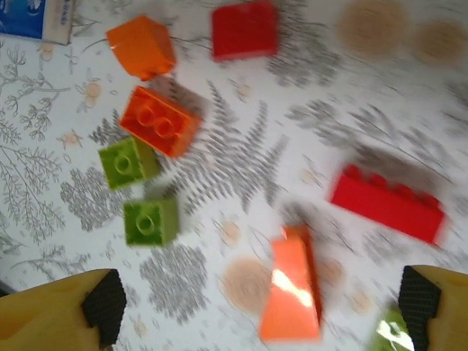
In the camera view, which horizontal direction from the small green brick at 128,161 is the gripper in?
right
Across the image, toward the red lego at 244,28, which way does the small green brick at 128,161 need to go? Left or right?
right
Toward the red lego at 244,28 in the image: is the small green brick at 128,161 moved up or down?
up
